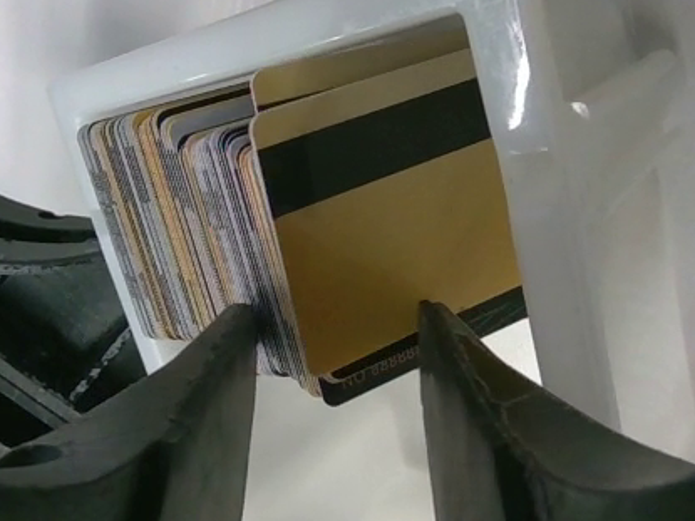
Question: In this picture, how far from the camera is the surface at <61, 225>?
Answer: It's roughly 9.1 inches from the lens.

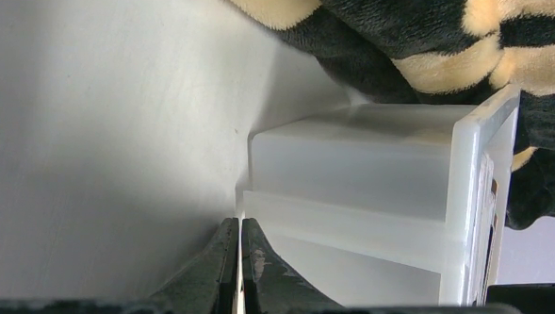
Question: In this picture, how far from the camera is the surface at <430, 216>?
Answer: It's roughly 4.7 inches from the lens.

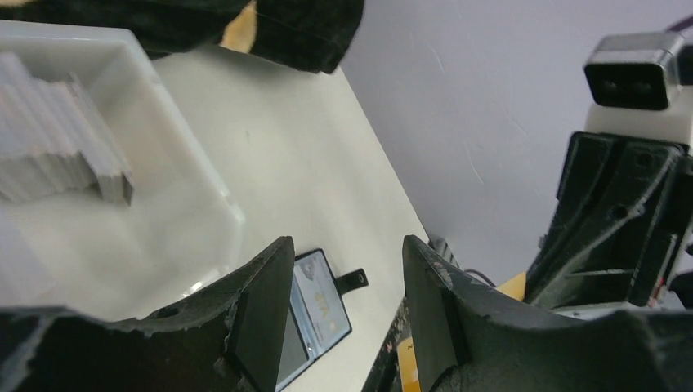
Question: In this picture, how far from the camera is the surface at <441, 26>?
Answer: It's roughly 26.1 inches from the lens.

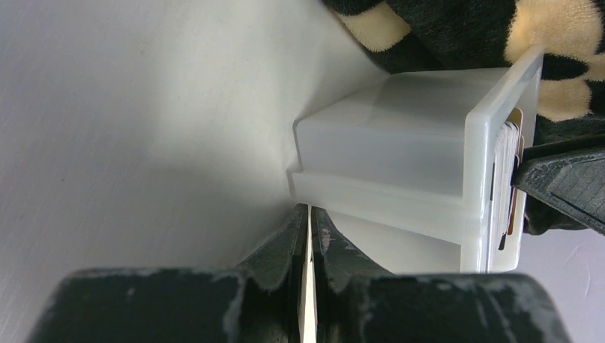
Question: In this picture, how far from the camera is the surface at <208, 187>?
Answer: It's roughly 4.5 inches from the lens.

